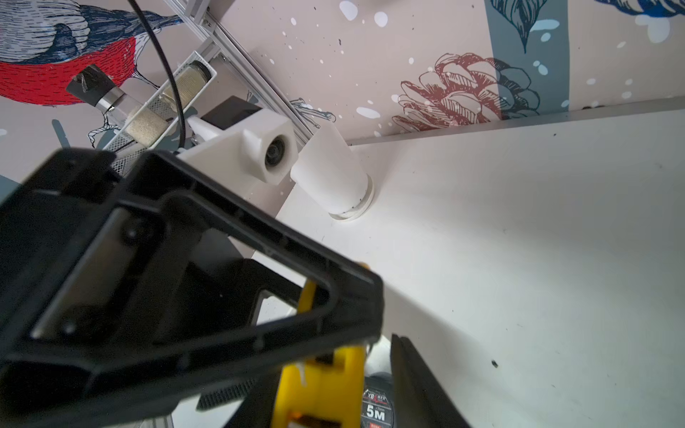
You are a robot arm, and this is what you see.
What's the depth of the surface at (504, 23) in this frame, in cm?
33.5 cm

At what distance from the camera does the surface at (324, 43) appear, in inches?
19.4 in

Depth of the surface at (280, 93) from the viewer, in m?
0.680 m

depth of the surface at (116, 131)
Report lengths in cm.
48.1 cm

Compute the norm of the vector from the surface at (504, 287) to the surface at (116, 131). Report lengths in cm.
71.2 cm

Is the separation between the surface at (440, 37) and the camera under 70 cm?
Yes

